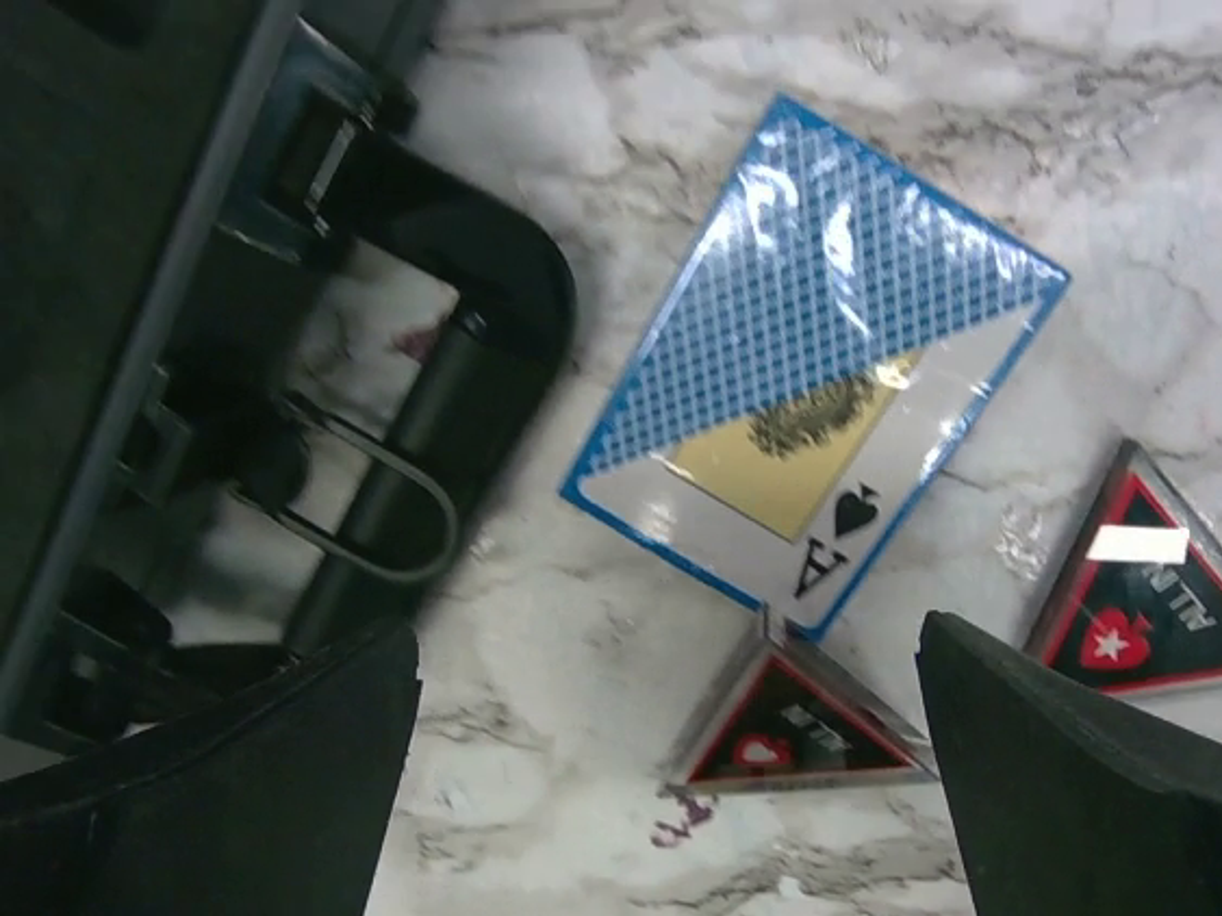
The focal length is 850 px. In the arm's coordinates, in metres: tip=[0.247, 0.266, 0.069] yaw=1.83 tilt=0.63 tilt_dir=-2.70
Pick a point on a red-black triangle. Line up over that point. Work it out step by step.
Red-black triangle: at (788, 728)
Spot straight below the gripper: (696, 577)
Error right in the picture: about 0.020 m
Error up in the picture: about -0.036 m
Picture right, in the arm's axes = (cos(yaw), sin(yaw)) = (cos(1.83), sin(1.83)) = (-0.256, 0.967)
Picture up, in the arm's axes = (-sin(yaw), cos(yaw)) = (-0.967, -0.256)
Move = error right * picture right + error up * picture up = 0.020 * (-0.256, 0.967) + (-0.036) * (-0.967, -0.256) = (0.030, 0.029) m
Goal = tip + move = (0.247, 0.266) + (0.030, 0.029) = (0.277, 0.295) m
Distance to move = sqrt(0.030^2 + 0.029^2) = 0.042 m
Lined up before the move (within 0.02 m)? 0.042 >= 0.02, so no
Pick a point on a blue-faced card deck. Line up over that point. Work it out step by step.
Blue-faced card deck: at (841, 324)
Spot straight below the gripper: (696, 577)
Error right in the picture: about 0.030 m
Error up in the picture: about 0.052 m
Picture right, in the arm's axes = (cos(yaw), sin(yaw)) = (cos(1.83), sin(1.83)) = (-0.256, 0.967)
Picture up, in the arm's axes = (-sin(yaw), cos(yaw)) = (-0.967, -0.256)
Move = error right * picture right + error up * picture up = 0.030 * (-0.256, 0.967) + 0.052 * (-0.967, -0.256) = (-0.058, 0.016) m
Goal = tip + move = (0.247, 0.266) + (-0.058, 0.016) = (0.189, 0.282) m
Distance to move = sqrt((-0.058)^2 + 0.016^2) = 0.060 m
Lined up before the move (within 0.02 m)? 0.060 >= 0.02, so no
